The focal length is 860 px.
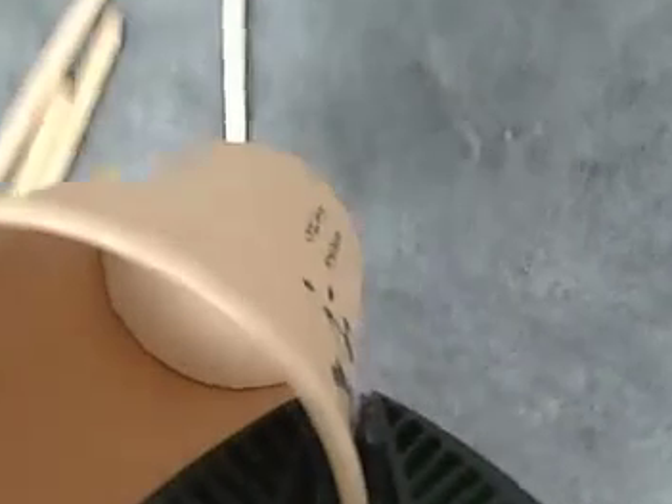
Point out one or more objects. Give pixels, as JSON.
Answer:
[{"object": "paper cup", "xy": [35, 391]}]

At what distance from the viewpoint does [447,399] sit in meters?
0.273

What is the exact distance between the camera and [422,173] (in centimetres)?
26.5

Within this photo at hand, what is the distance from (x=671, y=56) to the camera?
0.856 ft

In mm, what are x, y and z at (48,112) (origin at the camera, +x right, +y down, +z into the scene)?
(-83, -41, 263)

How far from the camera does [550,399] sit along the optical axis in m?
0.273

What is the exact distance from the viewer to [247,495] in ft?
0.353

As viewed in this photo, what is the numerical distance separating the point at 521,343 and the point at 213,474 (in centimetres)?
17.9

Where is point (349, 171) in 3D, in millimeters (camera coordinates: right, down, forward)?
(4, -25, 266)

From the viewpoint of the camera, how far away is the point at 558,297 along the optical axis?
0.269 metres

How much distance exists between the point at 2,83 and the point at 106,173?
0.125 feet

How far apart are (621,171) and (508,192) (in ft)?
0.119

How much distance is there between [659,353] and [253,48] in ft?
0.522

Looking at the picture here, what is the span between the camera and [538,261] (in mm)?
268

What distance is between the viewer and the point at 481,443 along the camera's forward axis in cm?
27.4
